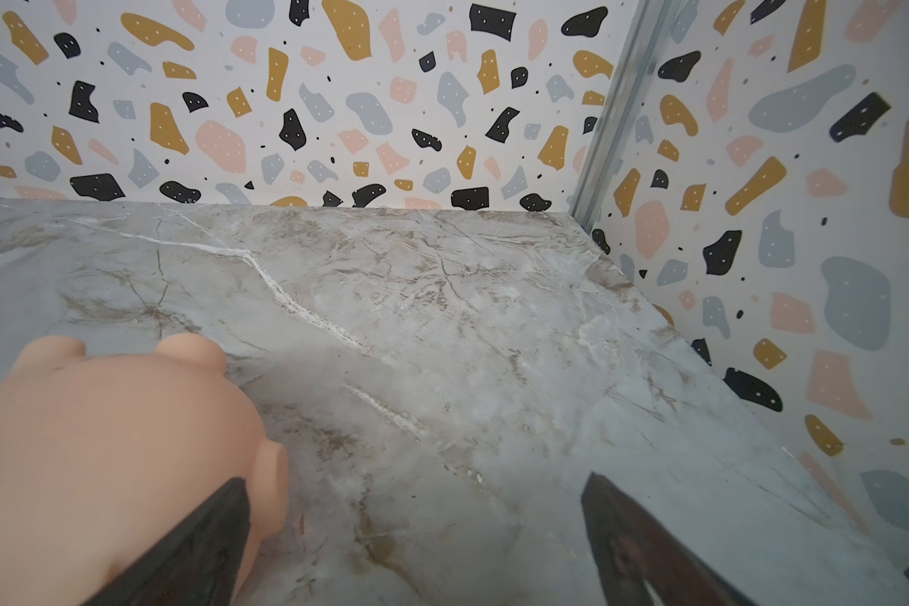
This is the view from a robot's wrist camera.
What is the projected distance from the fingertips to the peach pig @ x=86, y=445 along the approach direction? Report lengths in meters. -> 0.006 m
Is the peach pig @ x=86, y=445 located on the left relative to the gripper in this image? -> yes
